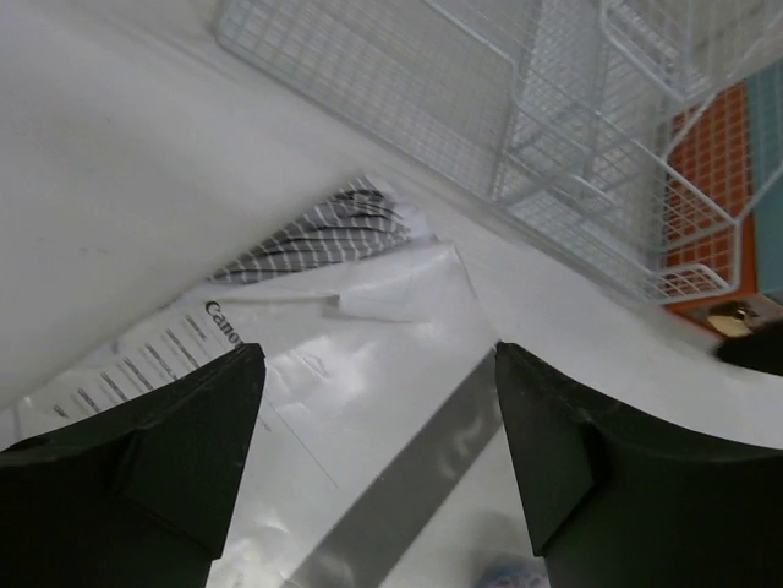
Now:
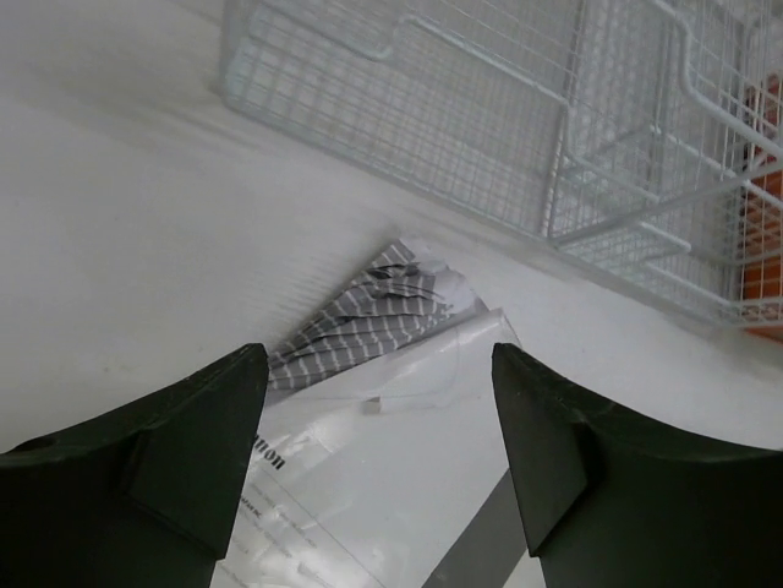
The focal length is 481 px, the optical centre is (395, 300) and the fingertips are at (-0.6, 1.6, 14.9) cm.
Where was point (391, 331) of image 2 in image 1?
[354, 241]
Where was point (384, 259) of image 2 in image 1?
[350, 187]
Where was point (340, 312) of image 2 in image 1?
[308, 223]
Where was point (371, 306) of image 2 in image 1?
[336, 221]
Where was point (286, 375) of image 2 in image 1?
[255, 267]
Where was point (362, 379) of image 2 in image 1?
[325, 279]
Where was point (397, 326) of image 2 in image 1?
[359, 237]
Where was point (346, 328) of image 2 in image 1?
[313, 235]
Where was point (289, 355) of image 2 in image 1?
[258, 252]
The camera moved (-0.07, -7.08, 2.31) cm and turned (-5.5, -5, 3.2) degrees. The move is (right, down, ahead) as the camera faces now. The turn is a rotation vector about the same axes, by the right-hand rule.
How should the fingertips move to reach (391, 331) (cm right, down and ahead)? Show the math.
Match in image 1: (354, 241)
Lens distortion: small
With the camera's turn undone = (354, 241) rotated by (5.5, 5, -3.2) degrees = (391, 195)
Parallax in y = 195 − 331 = -136 px
Pixels from centre = 195 − 300 = -105 px
Depth = (focal length × move down − pixels from centre × move ahead) ÷ parallax = (481 × (-7.08) − (-105) × 2.31) ÷ (-136) = (-3405.48 − (-242.55)) ÷ (-136) = -3162.93 ÷ (-136) = 23.3 cm
Right of the camera = (x − centre x) × depth ÷ focal length = (391 − 395) × 23.3 ÷ 481 = -0.2 cm
Down from the camera = (y − centre y) × depth ÷ focal length = (331 − 300) × 23.3 ÷ 481 = 1.5 cm
From the fingertips = (right, down, depth) − fingertips = (-0.2, 1.5, 23.3) − (-0.6, 1.6, 14.9) = (0.4, -0.1, 8.4) cm
Is that point where the fingertips would close? no
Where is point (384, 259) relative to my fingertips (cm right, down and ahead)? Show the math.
Match in image 1: (350, 187)
Lens distortion: small
With the camera's turn undone = (350, 187) rotated by (5.5, 5, -3.2) degrees = (384, 139)
Parallax in y = 139 − 259 = -120 px
Pixels from centre = 139 − 300 = -161 px
Depth = (focal length × move down − pixels from centre × move ahead) ÷ parallax = (481 × (-7.08) − (-161) × 2.31) ÷ (-120) = (-3405.48 − (-371.91)) ÷ (-120) = -3033.57 ÷ (-120) = 25.3 cm
Right of the camera = (x − centre x) × depth ÷ focal length = (384 − 395) × 25.3 ÷ 481 = -0.6 cm
Down from the camera = (y − centre y) × depth ÷ focal length = (259 − 300) × 25.3 ÷ 481 = -2.2 cm
From the fingertips = (right, down, depth) − fingertips = (-0.6, -2.2, 25.3) − (-0.6, 1.6, 14.9) = (0.0, -3.8, 10.4) cm
Is that point where the fingertips would close? no
